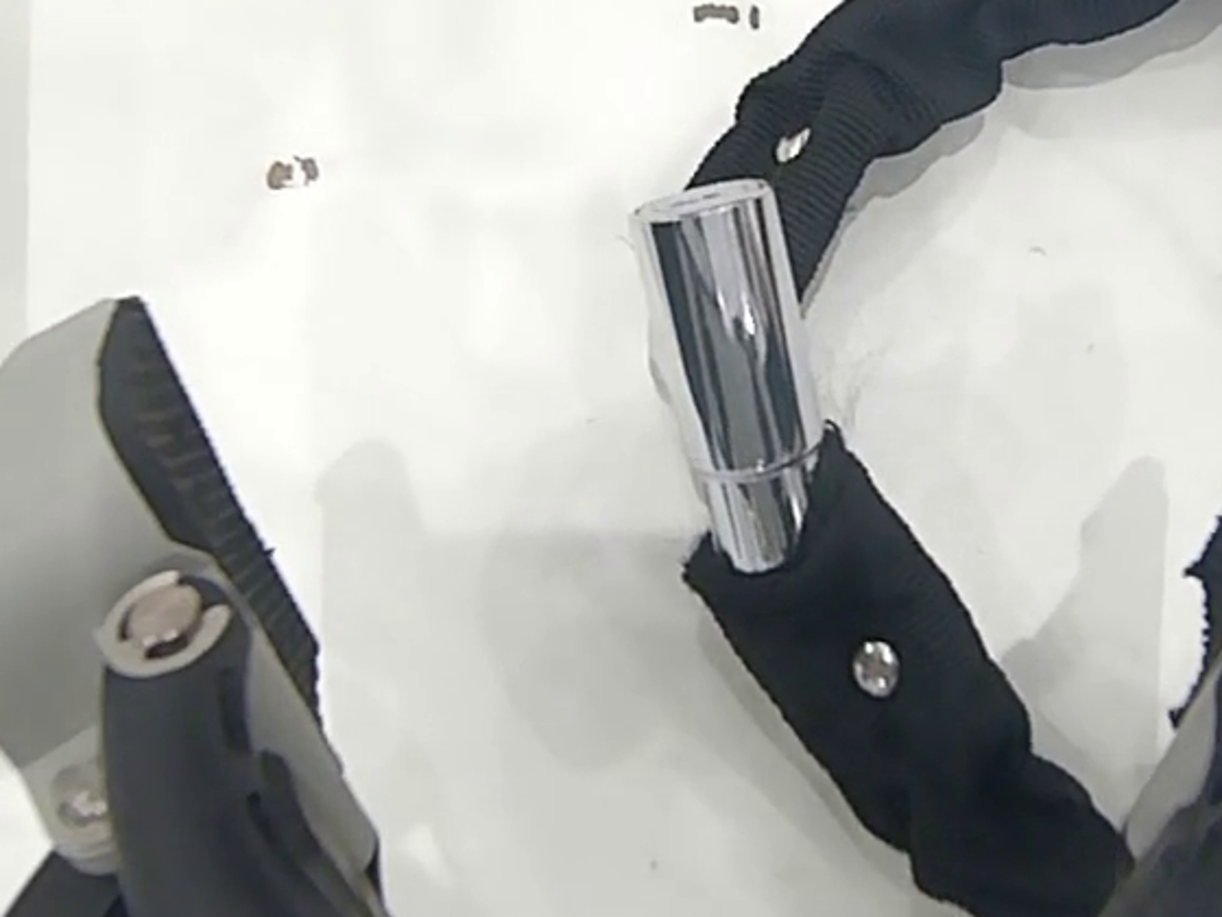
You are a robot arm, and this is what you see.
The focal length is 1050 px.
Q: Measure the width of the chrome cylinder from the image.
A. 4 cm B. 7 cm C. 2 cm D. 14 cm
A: C
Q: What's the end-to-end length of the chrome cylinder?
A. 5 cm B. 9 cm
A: A
